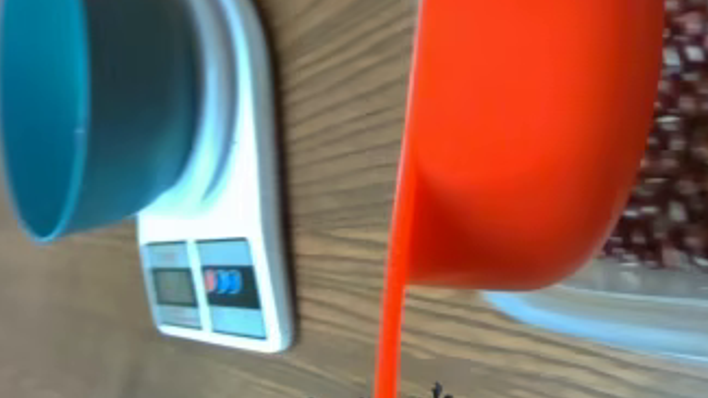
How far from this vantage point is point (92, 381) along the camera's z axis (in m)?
0.64

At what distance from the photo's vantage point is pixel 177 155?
36.8cm

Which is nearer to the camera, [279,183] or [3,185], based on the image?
[279,183]

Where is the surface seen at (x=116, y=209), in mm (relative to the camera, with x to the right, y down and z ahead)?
(-119, 5, 364)

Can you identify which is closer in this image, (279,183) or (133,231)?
(279,183)

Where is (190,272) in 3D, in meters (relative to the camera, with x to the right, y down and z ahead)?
(-0.097, 0.044, 0.430)

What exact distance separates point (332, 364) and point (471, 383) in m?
0.09

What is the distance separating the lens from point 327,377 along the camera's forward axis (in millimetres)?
358

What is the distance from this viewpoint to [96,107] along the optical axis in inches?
12.49

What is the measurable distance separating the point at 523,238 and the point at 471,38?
30mm

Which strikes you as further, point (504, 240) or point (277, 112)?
point (277, 112)

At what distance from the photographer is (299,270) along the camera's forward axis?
374 millimetres

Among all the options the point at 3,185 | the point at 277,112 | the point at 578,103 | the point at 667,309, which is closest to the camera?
the point at 578,103

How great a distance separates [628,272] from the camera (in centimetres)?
17.9

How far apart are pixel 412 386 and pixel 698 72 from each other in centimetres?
18.7

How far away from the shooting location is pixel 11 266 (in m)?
0.84

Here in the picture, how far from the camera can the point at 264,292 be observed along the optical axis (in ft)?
1.21

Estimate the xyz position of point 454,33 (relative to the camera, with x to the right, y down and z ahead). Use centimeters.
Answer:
(1.4, -2.3, 9.6)

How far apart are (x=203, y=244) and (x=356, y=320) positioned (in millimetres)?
118

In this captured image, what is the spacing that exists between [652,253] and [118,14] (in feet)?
0.84

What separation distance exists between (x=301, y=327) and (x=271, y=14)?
0.557 ft

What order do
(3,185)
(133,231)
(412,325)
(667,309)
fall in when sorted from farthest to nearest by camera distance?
(3,185) > (133,231) > (412,325) > (667,309)

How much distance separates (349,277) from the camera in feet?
1.11
